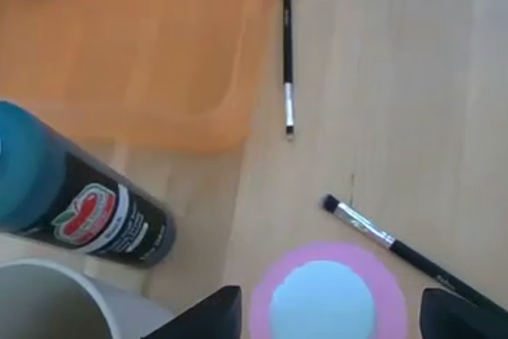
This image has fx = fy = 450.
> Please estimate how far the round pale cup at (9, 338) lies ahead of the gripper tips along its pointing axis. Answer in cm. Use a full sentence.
The forward distance from the fingertips along the gripper's axis to the round pale cup at (9, 338) is 6.8 cm.
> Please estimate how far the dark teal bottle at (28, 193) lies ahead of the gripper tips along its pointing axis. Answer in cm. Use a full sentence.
The forward distance from the fingertips along the gripper's axis to the dark teal bottle at (28, 193) is 6.4 cm.
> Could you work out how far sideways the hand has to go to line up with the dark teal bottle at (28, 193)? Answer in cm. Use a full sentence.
In the left-right direction, the dark teal bottle at (28, 193) is displaced from the claw by 10.7 cm to the left.
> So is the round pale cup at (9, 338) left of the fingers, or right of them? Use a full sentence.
To reach the round pale cup at (9, 338), the hand has to go left.
